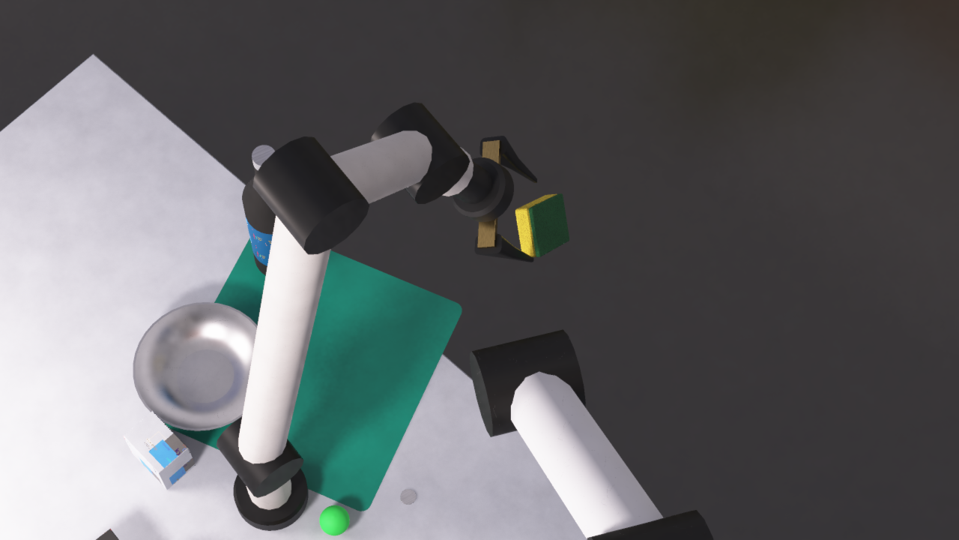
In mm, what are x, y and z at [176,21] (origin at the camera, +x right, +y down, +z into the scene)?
(-633, -518, 3267)

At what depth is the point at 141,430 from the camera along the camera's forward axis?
204.4cm

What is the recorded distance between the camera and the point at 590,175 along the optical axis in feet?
10.373

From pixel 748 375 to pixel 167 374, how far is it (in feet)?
4.168

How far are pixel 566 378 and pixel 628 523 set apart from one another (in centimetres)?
22.2

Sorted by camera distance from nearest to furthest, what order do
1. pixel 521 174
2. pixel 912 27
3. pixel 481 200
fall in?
pixel 481 200 → pixel 521 174 → pixel 912 27

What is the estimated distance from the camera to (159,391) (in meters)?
2.132

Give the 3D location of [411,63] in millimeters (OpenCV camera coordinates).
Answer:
(-141, -429, 3250)

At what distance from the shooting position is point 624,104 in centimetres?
323.2

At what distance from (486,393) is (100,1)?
79.47 inches

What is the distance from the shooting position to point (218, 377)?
2.155 metres

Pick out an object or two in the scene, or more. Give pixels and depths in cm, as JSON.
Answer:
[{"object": "sponge", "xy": [542, 225], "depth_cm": 191.2}, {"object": "coin", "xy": [407, 496], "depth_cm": 210.1}]

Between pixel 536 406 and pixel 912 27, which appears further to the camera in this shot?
pixel 912 27

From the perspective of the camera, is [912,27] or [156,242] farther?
[912,27]

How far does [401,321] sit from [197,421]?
0.315m

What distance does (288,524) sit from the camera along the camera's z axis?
2067mm

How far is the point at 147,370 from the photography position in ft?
6.997

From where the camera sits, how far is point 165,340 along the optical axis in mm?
2157
